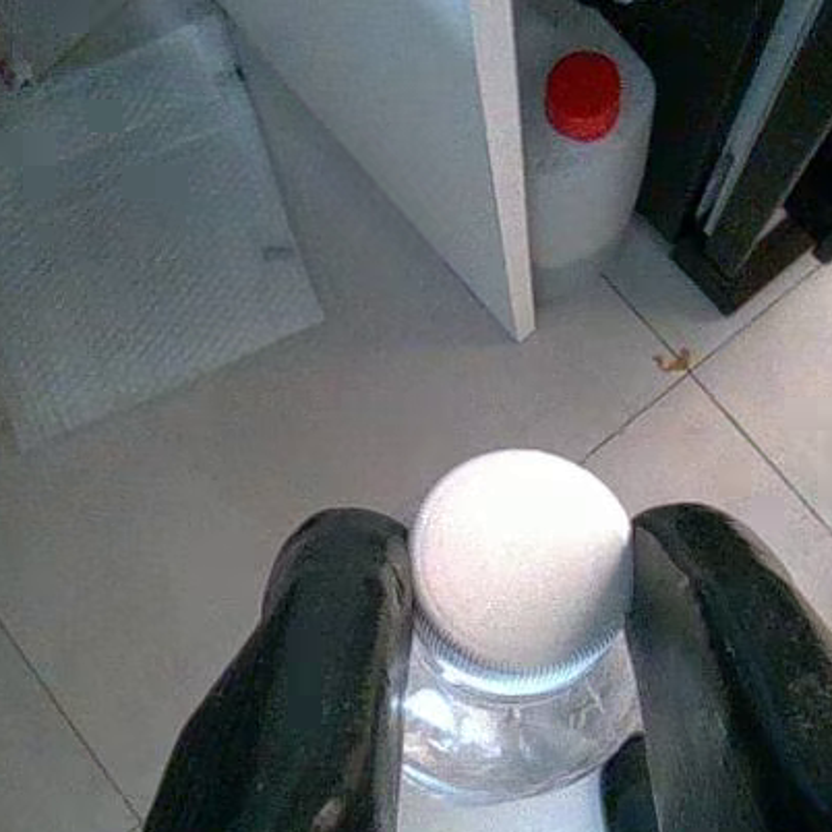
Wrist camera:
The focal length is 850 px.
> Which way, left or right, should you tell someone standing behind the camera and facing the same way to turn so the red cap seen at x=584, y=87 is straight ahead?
Right
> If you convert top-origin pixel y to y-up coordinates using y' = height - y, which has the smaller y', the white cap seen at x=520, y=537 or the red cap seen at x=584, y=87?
The white cap
